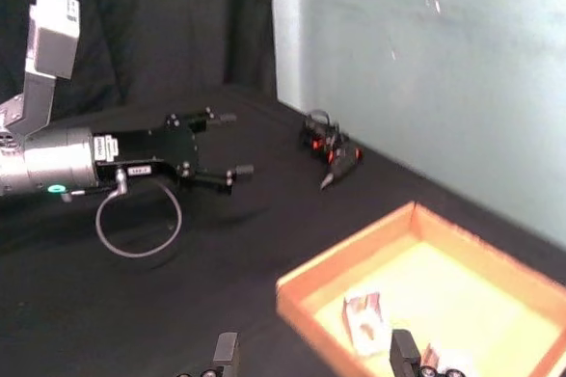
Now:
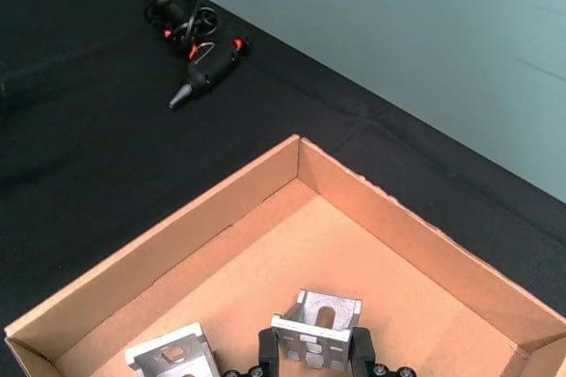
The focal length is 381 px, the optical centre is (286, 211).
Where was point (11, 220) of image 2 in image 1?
[239, 242]
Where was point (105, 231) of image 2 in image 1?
[295, 252]
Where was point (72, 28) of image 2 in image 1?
[245, 140]
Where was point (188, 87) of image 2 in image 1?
[331, 176]
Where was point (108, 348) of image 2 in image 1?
[312, 309]
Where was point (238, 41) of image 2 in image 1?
[357, 152]
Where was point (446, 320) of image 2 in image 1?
[513, 313]
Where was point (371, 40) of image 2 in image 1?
[433, 157]
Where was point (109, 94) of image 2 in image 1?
[278, 179]
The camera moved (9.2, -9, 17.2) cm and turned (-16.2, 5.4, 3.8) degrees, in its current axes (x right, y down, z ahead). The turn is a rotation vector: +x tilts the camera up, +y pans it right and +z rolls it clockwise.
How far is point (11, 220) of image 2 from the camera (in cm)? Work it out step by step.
Match in image 1: (239, 242)
Lens distortion: small
Without the rotation = (239, 242) rotated by (16.2, -5.4, -3.8) degrees = (199, 137)
Parallax in x = 199 − 11 = 188 px
Pixels from centre = 199 − 286 = -87 px
Depth = (focal length × move right − pixels from centre × move ahead) ÷ parallax = (381 × 9.2 − (-87) × 17.2) ÷ 188 = (3505.2 − (-1496.4)) ÷ 188 = 5001.6 ÷ 188 = 26.6 cm
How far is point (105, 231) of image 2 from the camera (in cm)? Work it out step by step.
Match in image 1: (295, 252)
Lens distortion: small
Without the rotation = (295, 252) rotated by (16.2, -5.4, -3.8) degrees = (258, 144)
Parallax in x = 258 − 105 = 153 px
Pixels from centre = 258 − 286 = -28 px
Depth = (focal length × move right − pixels from centre × move ahead) ÷ parallax = (381 × 9.2 − (-28) × 17.2) ÷ 153 = (3505.2 − (-481.6)) ÷ 153 = 3986.8 ÷ 153 = 26.1 cm
